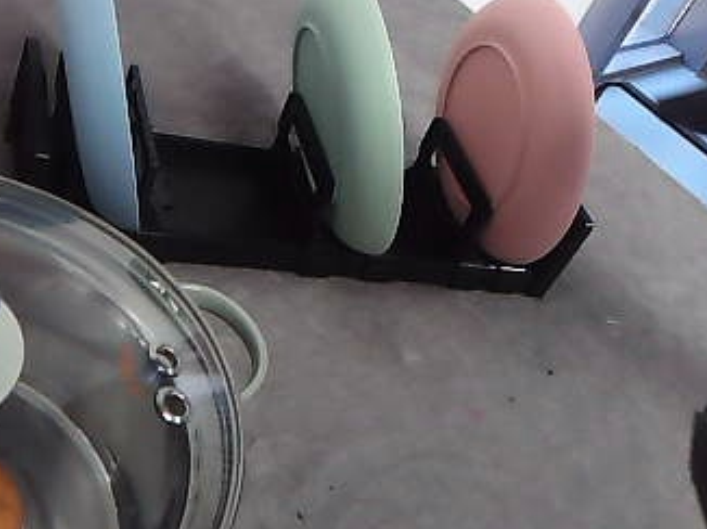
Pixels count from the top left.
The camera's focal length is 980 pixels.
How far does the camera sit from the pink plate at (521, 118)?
Roughly 66.2 centimeters.
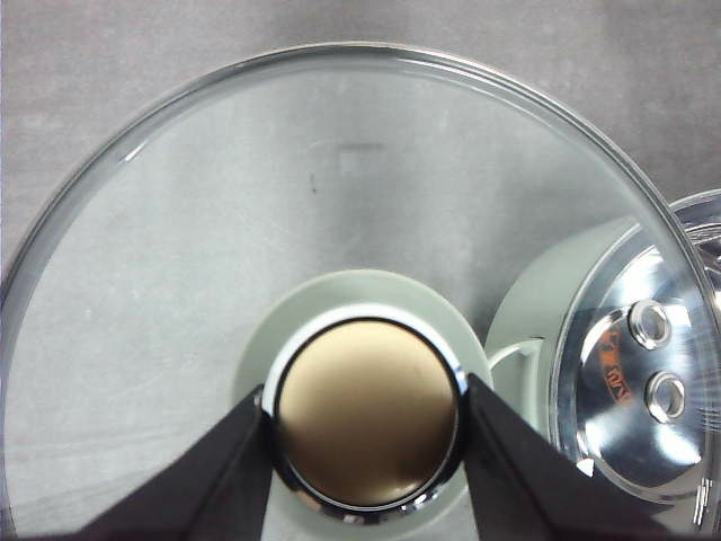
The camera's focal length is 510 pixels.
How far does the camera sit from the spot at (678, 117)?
Roughly 42.9 centimeters.
